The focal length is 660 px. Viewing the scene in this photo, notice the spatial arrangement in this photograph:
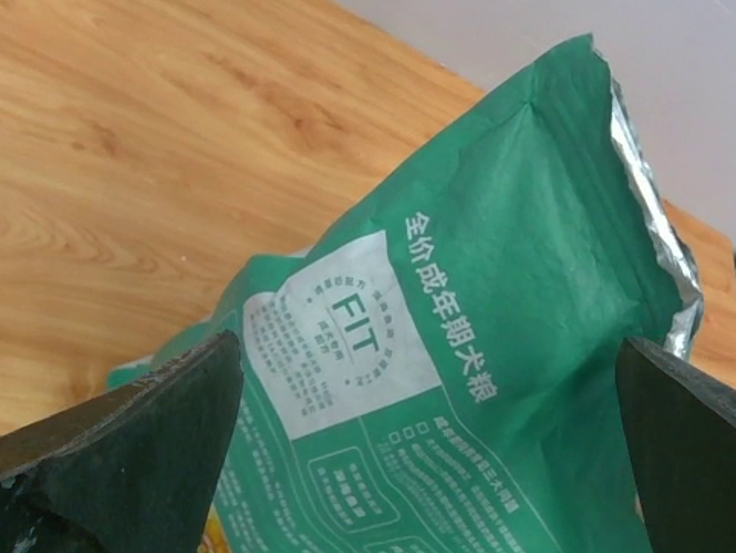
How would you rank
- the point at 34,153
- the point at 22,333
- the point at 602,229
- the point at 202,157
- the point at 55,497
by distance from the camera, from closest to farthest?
the point at 55,497 < the point at 602,229 < the point at 22,333 < the point at 34,153 < the point at 202,157

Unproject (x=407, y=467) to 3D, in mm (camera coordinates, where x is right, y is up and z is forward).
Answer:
(13, -61, 211)

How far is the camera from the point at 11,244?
0.432 m

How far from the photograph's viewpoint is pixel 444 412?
19.7cm

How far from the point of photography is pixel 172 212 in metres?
0.493

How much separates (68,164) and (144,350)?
0.447 ft

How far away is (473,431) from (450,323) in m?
0.033

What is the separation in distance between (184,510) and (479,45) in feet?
2.078

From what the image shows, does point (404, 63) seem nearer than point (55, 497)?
No

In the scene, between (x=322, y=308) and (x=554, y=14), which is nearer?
(x=322, y=308)

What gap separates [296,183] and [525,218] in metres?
0.400

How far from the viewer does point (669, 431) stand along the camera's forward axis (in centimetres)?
11.2

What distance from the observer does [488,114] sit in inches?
7.41

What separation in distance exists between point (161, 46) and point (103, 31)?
42 millimetres

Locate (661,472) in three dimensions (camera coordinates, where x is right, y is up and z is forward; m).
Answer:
(0.054, -0.036, 0.117)

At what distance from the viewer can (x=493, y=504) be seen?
203 millimetres

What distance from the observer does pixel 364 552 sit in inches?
9.22

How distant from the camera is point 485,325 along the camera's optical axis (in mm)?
183

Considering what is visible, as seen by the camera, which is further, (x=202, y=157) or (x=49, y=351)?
(x=202, y=157)

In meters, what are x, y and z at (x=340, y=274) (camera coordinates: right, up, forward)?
(-0.008, 0.000, 0.212)

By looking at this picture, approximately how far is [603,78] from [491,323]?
7.1cm

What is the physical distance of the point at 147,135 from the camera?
19.79 inches

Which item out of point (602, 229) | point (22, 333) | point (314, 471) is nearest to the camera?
point (602, 229)
